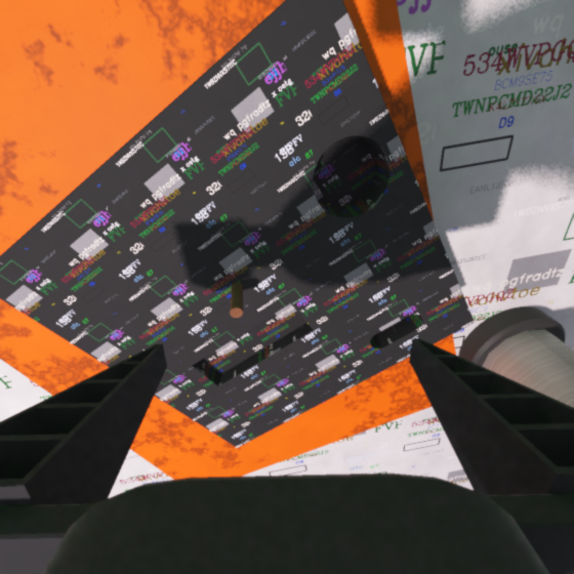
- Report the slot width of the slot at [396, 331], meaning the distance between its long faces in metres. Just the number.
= 0.016
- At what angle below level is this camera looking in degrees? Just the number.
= 58
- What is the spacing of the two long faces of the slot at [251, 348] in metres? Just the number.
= 0.027
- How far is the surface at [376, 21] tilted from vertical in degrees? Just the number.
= 90
